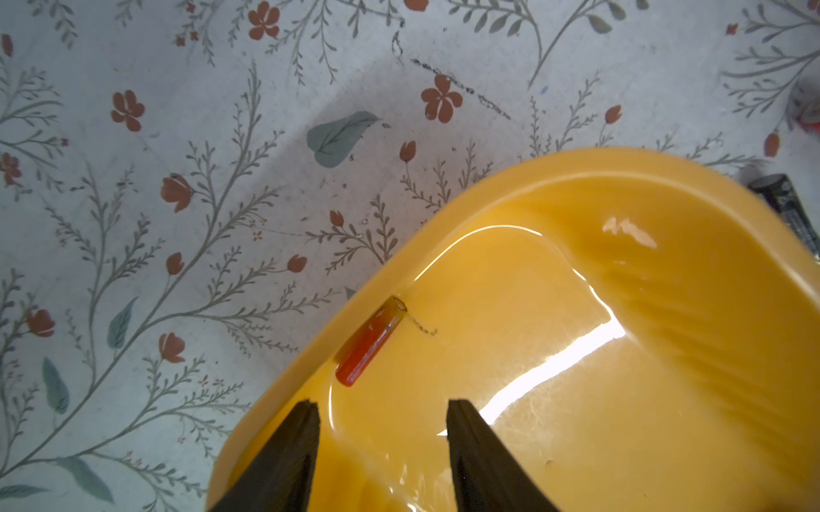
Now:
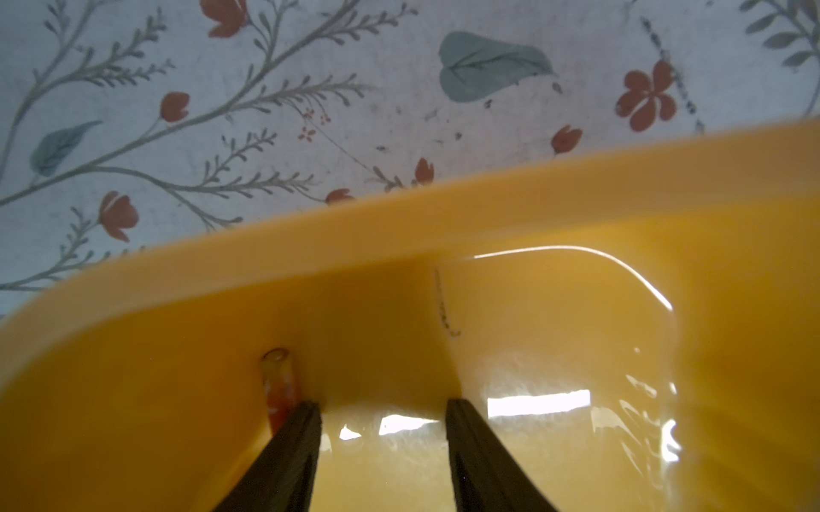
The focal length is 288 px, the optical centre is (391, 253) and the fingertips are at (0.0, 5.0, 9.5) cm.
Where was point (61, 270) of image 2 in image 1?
[154, 401]
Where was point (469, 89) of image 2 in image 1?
[336, 156]
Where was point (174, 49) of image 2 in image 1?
[159, 231]
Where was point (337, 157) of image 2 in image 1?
[281, 238]
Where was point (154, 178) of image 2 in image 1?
[182, 312]
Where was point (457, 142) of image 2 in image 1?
[345, 189]
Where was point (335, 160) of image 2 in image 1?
[281, 241]
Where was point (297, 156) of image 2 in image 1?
[258, 252]
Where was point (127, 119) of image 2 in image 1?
[151, 286]
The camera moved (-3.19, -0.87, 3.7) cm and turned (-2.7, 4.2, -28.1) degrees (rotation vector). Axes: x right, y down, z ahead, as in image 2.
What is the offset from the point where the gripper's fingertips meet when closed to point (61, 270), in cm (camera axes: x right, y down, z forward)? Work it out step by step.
In image 1: (154, 401)
Lens distortion: small, but non-square pixels can throw off triangulation
Depth ≈ 10.3 cm
Right of the camera = (x - centre x) · depth / focal length = (61 - 391) · 10.3 / 288 = -11.8 cm
Down from the camera = (y - centre y) · depth / focal length = (270 - 253) · 10.3 / 288 = 0.6 cm
Offset = (right, down, depth) - fingertips = (-11.8, 0.6, 10.3) - (0.0, 5.0, 9.5) = (-11.8, -4.4, 0.8) cm
Between the fingers? no
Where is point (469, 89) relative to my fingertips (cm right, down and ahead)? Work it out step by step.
In image 1: (336, 156)
Lens distortion: small
With the camera's turn undone = (336, 156) rotated by (2.7, -4.2, 28.1) degrees = (371, 120)
Disparity in x = 371 - 469 = -98 px
Pixels from centre = 371 - 391 = -20 px
Depth = (focal length · move right - pixels from centre · move ahead) / disparity = (288 · (-3.19) - (-20) · 3.7) / (-98) = (-918.72 - (-74)) / (-98) = -844.72 / (-98) = 8.6 cm
Right of the camera ≈ 2.4 cm
Down from the camera ≈ -4.6 cm
Offset = (right, down, depth) - fingertips = (2.4, -4.6, 8.6) - (0.0, 5.0, 9.5) = (2.4, -9.6, -0.9) cm
Between the fingers? no
